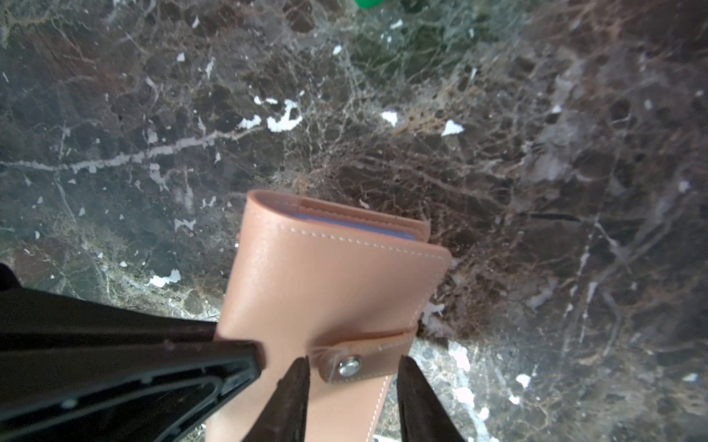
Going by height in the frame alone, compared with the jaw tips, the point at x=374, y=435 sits lower.
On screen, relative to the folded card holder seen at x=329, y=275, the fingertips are lower.
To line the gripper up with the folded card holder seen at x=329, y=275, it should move 0.8 centimetres left and 3.6 centimetres up.
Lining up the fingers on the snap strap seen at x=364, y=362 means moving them 0.5 centimetres right and 0.4 centimetres up.
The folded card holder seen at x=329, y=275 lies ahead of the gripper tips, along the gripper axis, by 0.6 centimetres.
